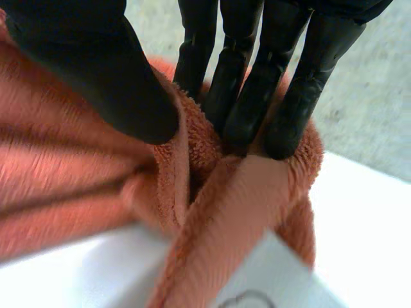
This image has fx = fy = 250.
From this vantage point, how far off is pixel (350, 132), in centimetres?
48.8 cm
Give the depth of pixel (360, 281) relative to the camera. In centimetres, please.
26.5 cm
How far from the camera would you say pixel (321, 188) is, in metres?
0.395 m
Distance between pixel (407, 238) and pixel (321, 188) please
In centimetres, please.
12.0 cm
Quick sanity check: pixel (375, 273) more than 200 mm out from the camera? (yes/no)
Yes
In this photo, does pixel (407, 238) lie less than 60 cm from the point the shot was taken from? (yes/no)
Yes
